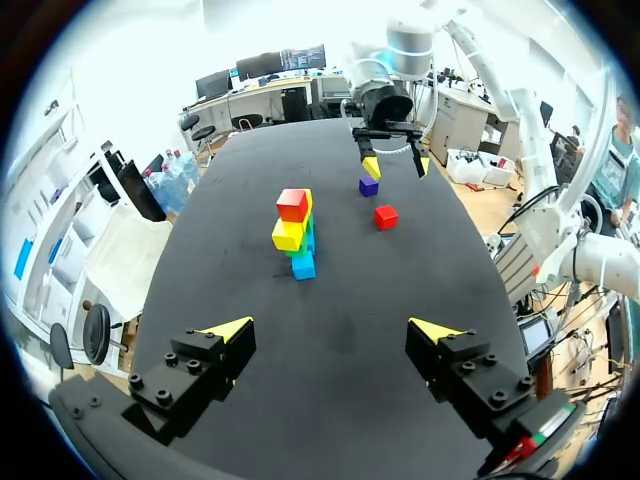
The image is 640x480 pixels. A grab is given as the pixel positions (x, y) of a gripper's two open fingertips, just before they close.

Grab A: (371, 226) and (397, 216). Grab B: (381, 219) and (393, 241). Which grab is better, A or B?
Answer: A

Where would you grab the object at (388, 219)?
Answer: [[363, 223], [406, 222]]

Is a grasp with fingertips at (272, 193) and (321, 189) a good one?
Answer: No

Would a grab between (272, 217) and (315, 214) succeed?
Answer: Yes

